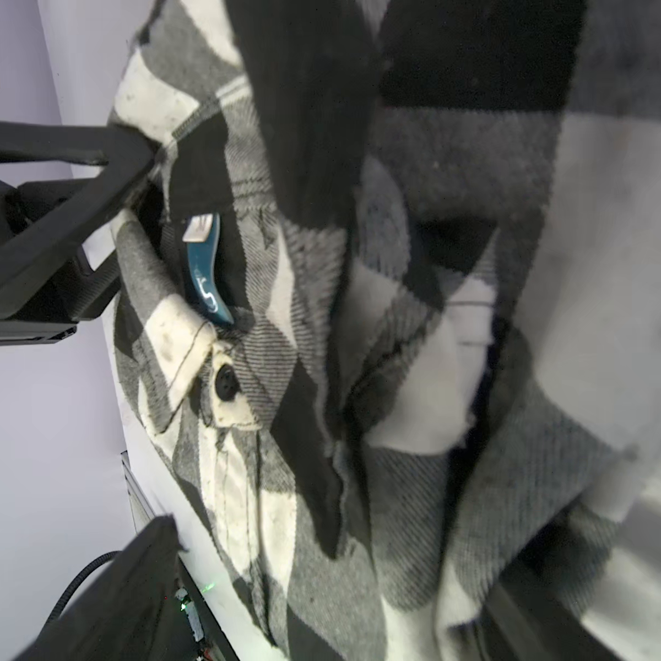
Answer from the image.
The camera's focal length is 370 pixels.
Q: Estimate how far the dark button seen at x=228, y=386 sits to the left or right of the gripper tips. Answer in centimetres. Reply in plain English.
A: The side offset from the fingertips to the dark button seen at x=228, y=386 works out to 2.6 cm to the left.
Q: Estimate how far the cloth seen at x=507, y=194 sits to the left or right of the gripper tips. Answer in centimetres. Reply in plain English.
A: The side offset from the fingertips to the cloth seen at x=507, y=194 works out to 3.8 cm to the right.
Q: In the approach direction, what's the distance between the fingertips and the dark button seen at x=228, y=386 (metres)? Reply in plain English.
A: Counting only the direction the gripper points, the dark button seen at x=228, y=386 is ahead of the jaw tips by 0.042 m.
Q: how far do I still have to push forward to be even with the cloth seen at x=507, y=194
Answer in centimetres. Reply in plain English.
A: The approach depth from the fingertips to the cloth seen at x=507, y=194 is about 1.0 cm.
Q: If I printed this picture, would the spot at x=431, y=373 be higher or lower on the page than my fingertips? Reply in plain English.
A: In the picture, the spot at x=431, y=373 appears higher than the fingertips.
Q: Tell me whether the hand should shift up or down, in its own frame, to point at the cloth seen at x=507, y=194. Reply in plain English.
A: In the gripper frame, pointing straight at the cloth seen at x=507, y=194 requires the gripper to move up.
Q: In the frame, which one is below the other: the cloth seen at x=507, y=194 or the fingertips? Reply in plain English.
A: In the frame, the fingertips are below the cloth seen at x=507, y=194.
